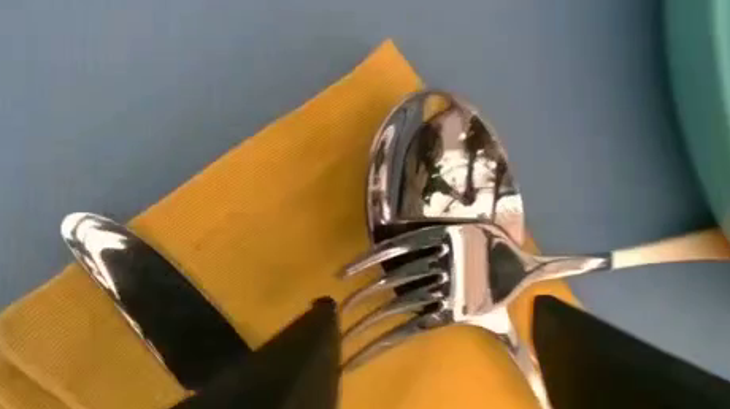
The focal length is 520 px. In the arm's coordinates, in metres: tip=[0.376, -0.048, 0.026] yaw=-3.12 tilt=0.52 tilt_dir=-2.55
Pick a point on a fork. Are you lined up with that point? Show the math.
Fork: pixel (419, 276)
Going straight down, the gripper lands at: (408, 303)
Offset right in the picture ≈ 0.002 m
Offset up in the picture ≈ 0.007 m
Picture right, in the arm's axes = (cos(yaw), sin(yaw)) = (cos(-3.12), sin(-3.12)) = (-1.000, -0.022)
Picture up, in the arm's axes = (-sin(yaw), cos(yaw)) = (0.022, -1.000)
Move = offset right × picture right + offset up × picture up = 0.002 × (-1.000, -0.022) + 0.007 × (0.022, -1.000) = (-0.002, -0.007) m
Goal = tip + move = (0.376, -0.048) + (-0.002, -0.007) = (0.374, -0.055) m
Distance to move = √((-0.002)² + (-0.007)²) = 0.007 m
Lined up (within 0.02 m)? 0.007 < 0.02, so yes
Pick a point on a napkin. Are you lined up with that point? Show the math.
Napkin: pixel (254, 235)
Going straight down, the gripper lands at: (408, 303)
Offset right in the picture ≈ -0.033 m
Offset up in the picture ≈ 0.017 m
Picture right, in the arm's axes = (cos(yaw), sin(yaw)) = (cos(-3.12), sin(-3.12)) = (-1.000, -0.022)
Picture up, in the arm's axes = (-sin(yaw), cos(yaw)) = (0.022, -1.000)
Move = offset right × picture right + offset up × picture up = -0.033 × (-1.000, -0.022) + 0.017 × (0.022, -1.000) = (0.033, -0.016) m
Goal = tip + move = (0.376, -0.048) + (0.033, -0.016) = (0.409, -0.064) m
Distance to move = √(0.033² + (-0.016)²) = 0.037 m
Lined up (within 0.02 m)? 0.037 ≥ 0.02, so no
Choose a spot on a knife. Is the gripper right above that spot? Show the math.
Knife: pixel (111, 256)
Going straight down, the gripper lands at: (408, 303)
Offset right in the picture ≈ -0.061 m
Offset up in the picture ≈ 0.013 m
Picture right, in the arm's axes = (cos(yaw), sin(yaw)) = (cos(-3.12), sin(-3.12)) = (-1.000, -0.022)
Picture up, in the arm's axes = (-sin(yaw), cos(yaw)) = (0.022, -1.000)
Move = offset right × picture right + offset up × picture up = -0.061 × (-1.000, -0.022) + 0.013 × (0.022, -1.000) = (0.061, -0.012) m
Goal = tip + move = (0.376, -0.048) + (0.061, -0.012) = (0.437, -0.060) m
Distance to move = √(0.061² + (-0.012)²) = 0.062 m
Lined up (within 0.02 m)? 0.062 ≥ 0.02, so no
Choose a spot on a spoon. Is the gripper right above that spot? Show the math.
Spoon: pixel (440, 164)
Going straight down, the gripper lands at: (408, 303)
Offset right in the picture ≈ 0.006 m
Offset up in the picture ≈ 0.032 m
Picture right, in the arm's axes = (cos(yaw), sin(yaw)) = (cos(-3.12), sin(-3.12)) = (-1.000, -0.022)
Picture up, in the arm's axes = (-sin(yaw), cos(yaw)) = (0.022, -1.000)
Move = offset right × picture right + offset up × picture up = 0.006 × (-1.000, -0.022) + 0.032 × (0.022, -1.000) = (-0.005, -0.032) m
Goal = tip + move = (0.376, -0.048) + (-0.005, -0.032) = (0.371, -0.080) m
Distance to move = √((-0.005)² + (-0.032)²) = 0.032 m
Lined up (within 0.02 m)? 0.032 ≥ 0.02, so no
